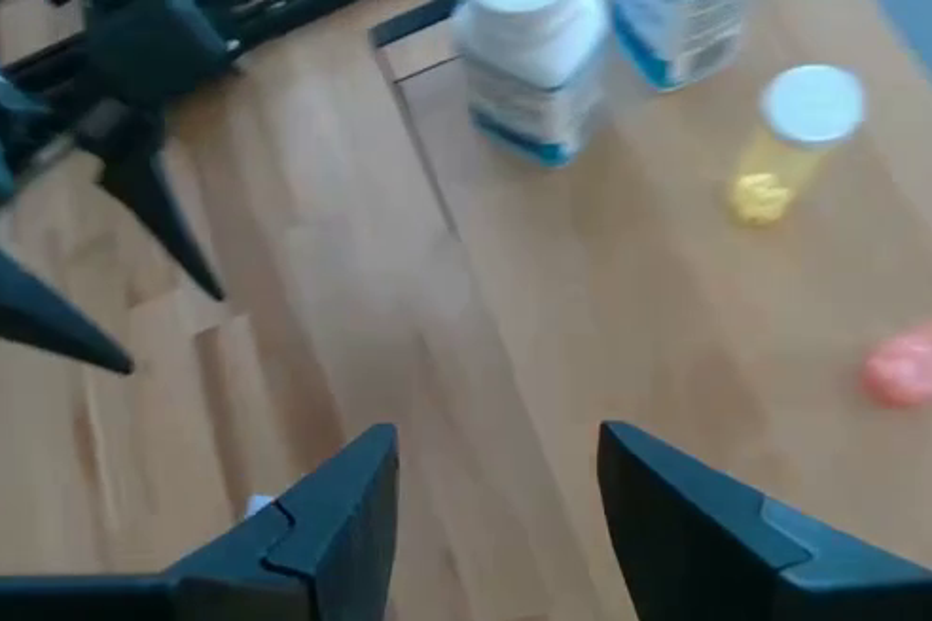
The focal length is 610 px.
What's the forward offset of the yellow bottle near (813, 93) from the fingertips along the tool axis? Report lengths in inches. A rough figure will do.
about 4 inches
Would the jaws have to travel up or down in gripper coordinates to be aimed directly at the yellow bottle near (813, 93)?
up
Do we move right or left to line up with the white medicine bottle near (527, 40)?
right
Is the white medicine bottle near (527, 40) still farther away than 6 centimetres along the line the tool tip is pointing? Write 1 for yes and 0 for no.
1
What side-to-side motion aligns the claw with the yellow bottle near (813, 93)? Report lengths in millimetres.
98 millimetres to the right
